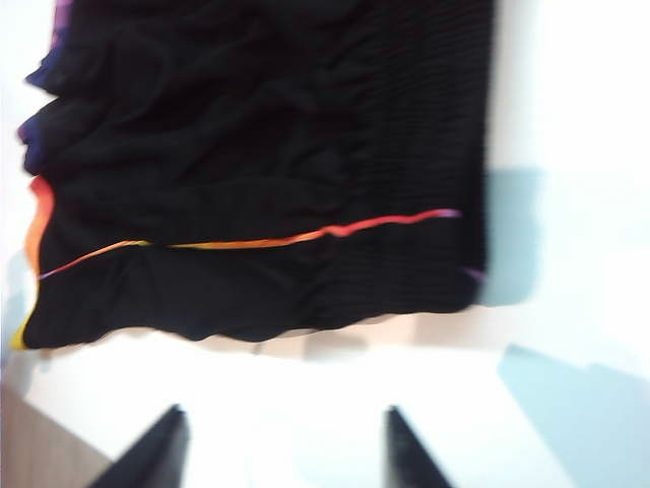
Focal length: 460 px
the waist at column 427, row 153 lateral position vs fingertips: 3.6cm right
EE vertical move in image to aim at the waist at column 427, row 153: up
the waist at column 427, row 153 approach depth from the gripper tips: 7.1cm
